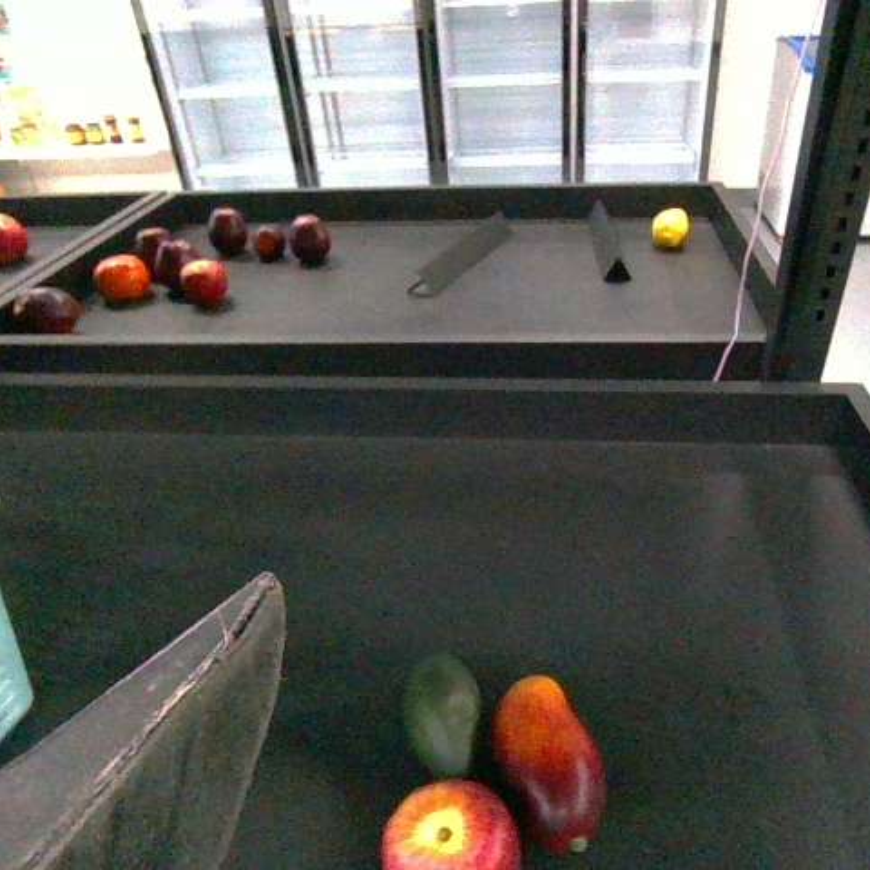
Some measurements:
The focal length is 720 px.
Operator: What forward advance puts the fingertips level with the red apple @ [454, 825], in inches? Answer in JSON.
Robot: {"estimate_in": 6.5}
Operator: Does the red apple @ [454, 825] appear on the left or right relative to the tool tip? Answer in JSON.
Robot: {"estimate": "left"}
